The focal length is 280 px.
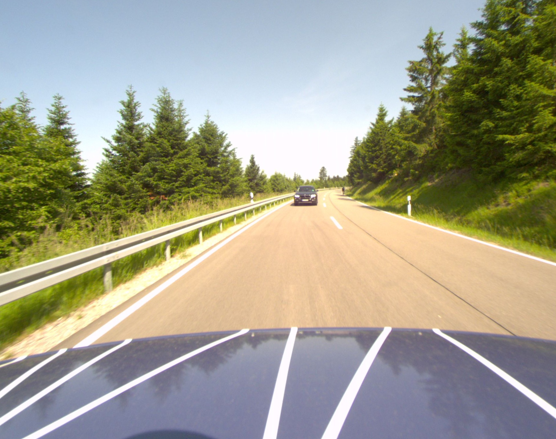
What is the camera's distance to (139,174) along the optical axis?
66.1 ft

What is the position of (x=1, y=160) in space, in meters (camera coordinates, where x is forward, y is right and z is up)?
(9.58, -9.10, 1.99)

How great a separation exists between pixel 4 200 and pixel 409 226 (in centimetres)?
1334

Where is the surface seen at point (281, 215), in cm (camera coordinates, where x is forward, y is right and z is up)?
(1687, 26, 31)

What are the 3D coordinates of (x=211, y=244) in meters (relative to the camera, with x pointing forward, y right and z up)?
(8.80, -2.02, -0.75)

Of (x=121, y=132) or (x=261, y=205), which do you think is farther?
(x=121, y=132)

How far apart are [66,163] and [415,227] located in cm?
1362

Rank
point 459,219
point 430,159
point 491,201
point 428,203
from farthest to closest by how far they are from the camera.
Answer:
point 430,159
point 428,203
point 459,219
point 491,201

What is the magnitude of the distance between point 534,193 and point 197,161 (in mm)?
20102

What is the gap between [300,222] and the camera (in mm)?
12861

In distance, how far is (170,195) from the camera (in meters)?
21.8

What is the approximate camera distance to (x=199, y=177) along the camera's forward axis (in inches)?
1006

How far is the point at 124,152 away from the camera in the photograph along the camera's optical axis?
1977 cm

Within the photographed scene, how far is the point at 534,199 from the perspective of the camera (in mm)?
9303

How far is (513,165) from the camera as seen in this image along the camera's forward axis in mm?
10565

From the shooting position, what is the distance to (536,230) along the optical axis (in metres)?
8.30

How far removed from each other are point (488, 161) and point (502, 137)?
2227 mm

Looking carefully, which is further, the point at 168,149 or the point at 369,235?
the point at 168,149

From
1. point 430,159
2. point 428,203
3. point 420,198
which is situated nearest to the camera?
point 428,203

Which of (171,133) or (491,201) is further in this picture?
(171,133)

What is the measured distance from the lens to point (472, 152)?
12.5 metres

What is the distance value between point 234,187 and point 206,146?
4.36m

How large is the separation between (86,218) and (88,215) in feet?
1.83
